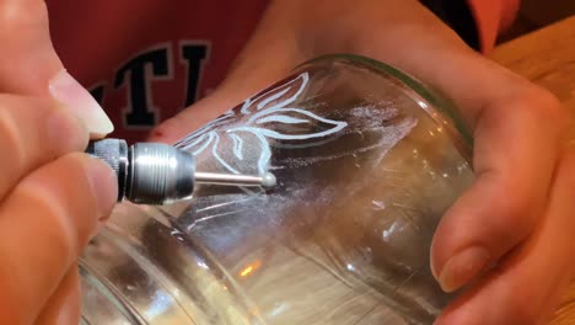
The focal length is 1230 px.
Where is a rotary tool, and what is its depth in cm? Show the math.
Pixel: (160, 171)
Endpoints: (86, 152), (270, 186)
Size in the image = √((270 - 86)² + (186 - 152)²) = 187 px
Actual size ≈ 5.2 cm
Distance = focal length · actual size / size in the image = 1230 · 5.2 / 187 = 34.2 cm
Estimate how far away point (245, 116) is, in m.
0.403
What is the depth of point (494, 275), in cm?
39.4
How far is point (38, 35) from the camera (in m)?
0.332
